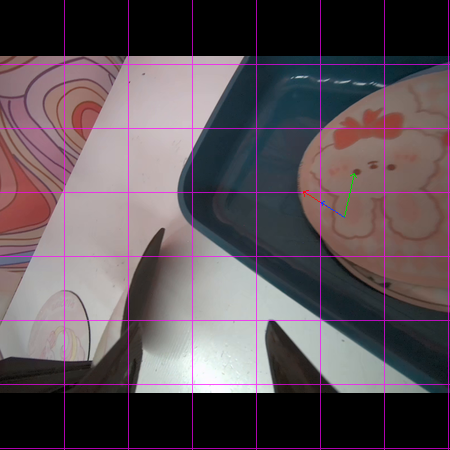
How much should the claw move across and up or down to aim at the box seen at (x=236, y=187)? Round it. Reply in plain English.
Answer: For a straight-on approach to the box seen at (x=236, y=187), shift the end effector 4 centimeters right and 1 centimeter up.
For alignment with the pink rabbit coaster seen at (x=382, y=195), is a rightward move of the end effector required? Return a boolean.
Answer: true
